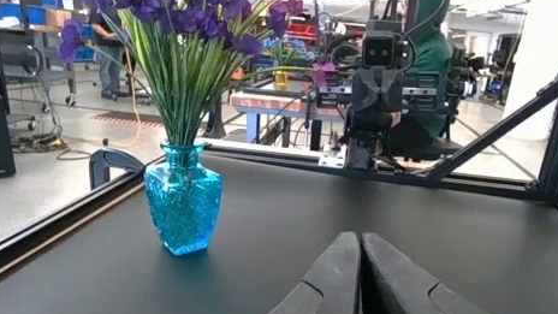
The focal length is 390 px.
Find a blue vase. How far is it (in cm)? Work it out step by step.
Location: (183, 185)
Edges: (183, 147), (183, 254)
Apparent size = 254 − 147 = 107 px
Actual size ≈ 12.4 cm
Depth = focal length × actual size / apparent size = 390 × 12.4 / 107 = 45.2 cm
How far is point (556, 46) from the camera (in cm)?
403.7
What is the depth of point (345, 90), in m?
0.58
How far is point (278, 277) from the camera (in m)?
0.42
